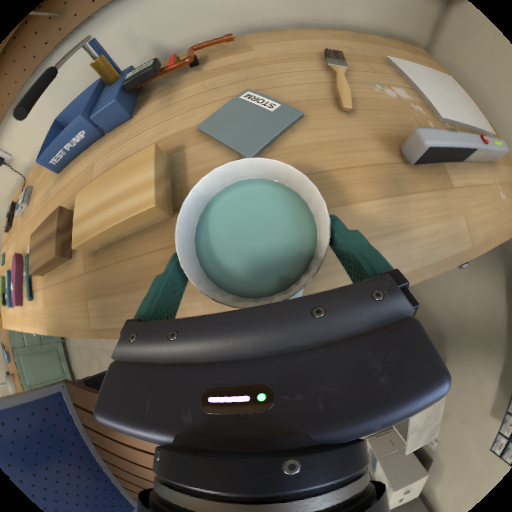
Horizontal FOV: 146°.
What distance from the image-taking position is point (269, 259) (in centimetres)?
14.4

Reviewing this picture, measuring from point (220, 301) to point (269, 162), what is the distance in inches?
3.93

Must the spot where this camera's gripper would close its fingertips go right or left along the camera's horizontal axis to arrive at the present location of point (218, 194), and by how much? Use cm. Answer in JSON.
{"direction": "left", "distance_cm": 2.9}

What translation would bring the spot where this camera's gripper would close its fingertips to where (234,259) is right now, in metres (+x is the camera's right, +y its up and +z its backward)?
(-0.014, -0.012, 0.005)

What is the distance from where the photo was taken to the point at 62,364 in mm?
1095

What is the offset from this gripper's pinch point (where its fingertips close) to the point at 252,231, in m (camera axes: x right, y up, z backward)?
(-0.001, 0.009, 0.004)

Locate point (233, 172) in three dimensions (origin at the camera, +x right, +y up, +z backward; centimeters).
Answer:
(-1.7, 6.4, -14.4)

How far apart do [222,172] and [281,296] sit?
9.8 cm

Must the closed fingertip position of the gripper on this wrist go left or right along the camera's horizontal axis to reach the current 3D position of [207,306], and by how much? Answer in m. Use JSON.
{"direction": "left", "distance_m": 0.046}

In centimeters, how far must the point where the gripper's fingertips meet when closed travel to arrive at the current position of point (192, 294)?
9.0

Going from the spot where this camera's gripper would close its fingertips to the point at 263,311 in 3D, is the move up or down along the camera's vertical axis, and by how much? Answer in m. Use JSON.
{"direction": "down", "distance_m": 0.027}

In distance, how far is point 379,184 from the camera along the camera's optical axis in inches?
7.21

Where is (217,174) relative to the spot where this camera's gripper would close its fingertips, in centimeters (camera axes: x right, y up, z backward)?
(-2.7, 5.2, 1.3)

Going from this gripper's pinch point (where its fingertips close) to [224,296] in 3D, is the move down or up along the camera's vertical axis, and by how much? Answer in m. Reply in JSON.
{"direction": "down", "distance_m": 0.037}

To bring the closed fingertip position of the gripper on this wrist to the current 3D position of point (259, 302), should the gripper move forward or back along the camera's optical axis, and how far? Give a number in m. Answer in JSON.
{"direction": "back", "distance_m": 0.028}

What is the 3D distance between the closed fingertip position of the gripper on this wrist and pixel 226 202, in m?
0.040

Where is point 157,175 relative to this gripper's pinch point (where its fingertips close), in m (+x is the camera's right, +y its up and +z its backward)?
(-0.105, 0.078, -0.035)

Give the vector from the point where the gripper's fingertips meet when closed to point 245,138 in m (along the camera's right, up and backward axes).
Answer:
(-0.010, 0.126, -0.051)

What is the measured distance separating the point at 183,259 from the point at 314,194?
99 millimetres

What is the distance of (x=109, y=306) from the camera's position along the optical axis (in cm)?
21.0
